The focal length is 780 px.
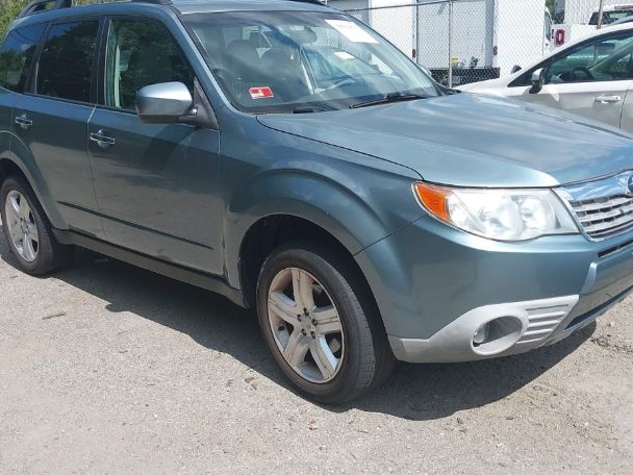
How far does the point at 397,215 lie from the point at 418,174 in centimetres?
19

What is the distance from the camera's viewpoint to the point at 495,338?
3.22 metres

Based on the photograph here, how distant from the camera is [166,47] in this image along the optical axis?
4347 mm

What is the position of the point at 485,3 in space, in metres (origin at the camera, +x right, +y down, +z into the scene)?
(4.06, -5.61, 18.68)

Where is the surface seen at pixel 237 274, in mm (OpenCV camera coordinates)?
(-402, 189, 3973)

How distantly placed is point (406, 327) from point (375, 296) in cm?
19

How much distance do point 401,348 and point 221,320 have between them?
188 centimetres

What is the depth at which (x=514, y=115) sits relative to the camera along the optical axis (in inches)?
161

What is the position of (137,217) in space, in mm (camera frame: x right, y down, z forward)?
(-1038, -118, 4522)

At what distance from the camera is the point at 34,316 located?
5186 millimetres

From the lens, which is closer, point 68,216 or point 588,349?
point 588,349

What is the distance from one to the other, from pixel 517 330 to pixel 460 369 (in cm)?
93

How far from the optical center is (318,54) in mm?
4431

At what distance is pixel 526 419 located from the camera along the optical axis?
11.5 ft

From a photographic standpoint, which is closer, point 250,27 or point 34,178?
point 250,27

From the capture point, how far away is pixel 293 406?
3.75 metres

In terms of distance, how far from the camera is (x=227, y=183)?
386 centimetres

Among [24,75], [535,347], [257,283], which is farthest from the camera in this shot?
[24,75]

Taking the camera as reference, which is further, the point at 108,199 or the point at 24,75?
the point at 24,75

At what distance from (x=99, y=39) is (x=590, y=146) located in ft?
9.89

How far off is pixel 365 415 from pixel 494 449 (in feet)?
2.09

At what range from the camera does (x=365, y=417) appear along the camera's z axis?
362 cm

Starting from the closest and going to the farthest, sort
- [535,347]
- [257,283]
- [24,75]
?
[535,347] → [257,283] → [24,75]
